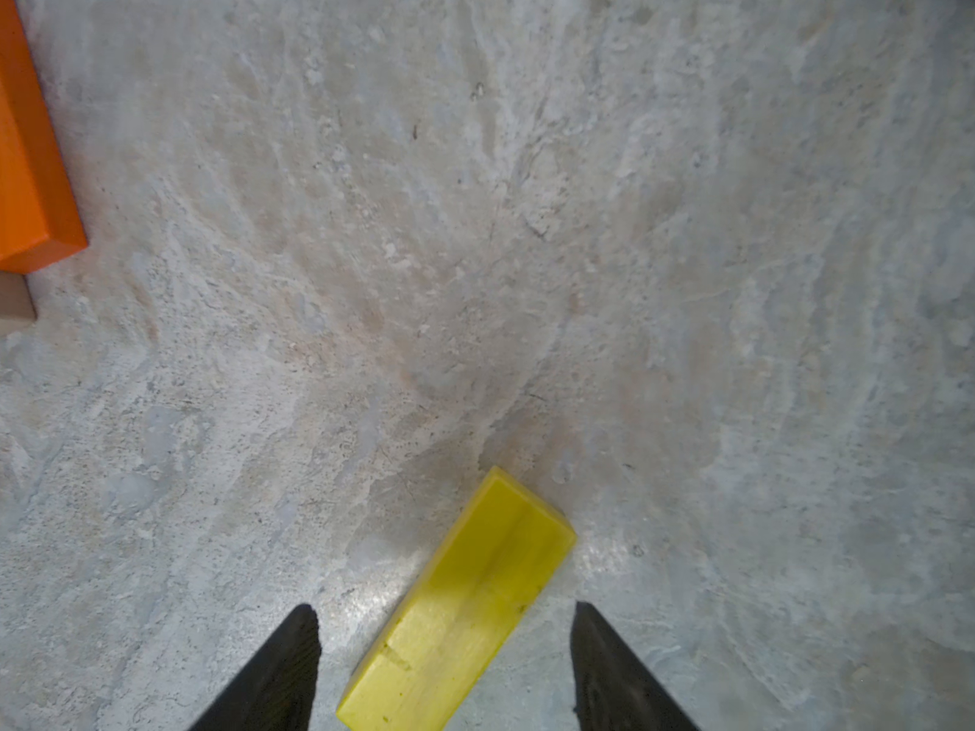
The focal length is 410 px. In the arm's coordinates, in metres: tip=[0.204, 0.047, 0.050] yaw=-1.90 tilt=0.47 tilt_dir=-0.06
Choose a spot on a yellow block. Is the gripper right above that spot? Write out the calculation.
Yellow block: at (510, 539)
Spot straight below the gripper: (453, 565)
Gap right in the picture ≈ 0.017 m
Gap up in the picture ≈ 0.009 m
Picture right, in the arm's axes = (cos(yaw), sin(yaw)) = (cos(-1.90), sin(-1.90)) = (-0.323, -0.946)
Picture up, in the arm's axes = (-sin(yaw), cos(yaw)) = (0.946, -0.323)
Move = gap right · picture right + gap up · picture up = 0.017 · (-0.323, -0.946) + 0.009 · (0.946, -0.323) = (0.003, -0.019) m
Goal = tip + move = (0.204, 0.047) + (0.003, -0.019) = (0.207, 0.028) m
Length of the move = √(0.003² + (-0.019)²) = 0.019 m
Lined up (within 0.02 m)? 0.019 < 0.02, so yes
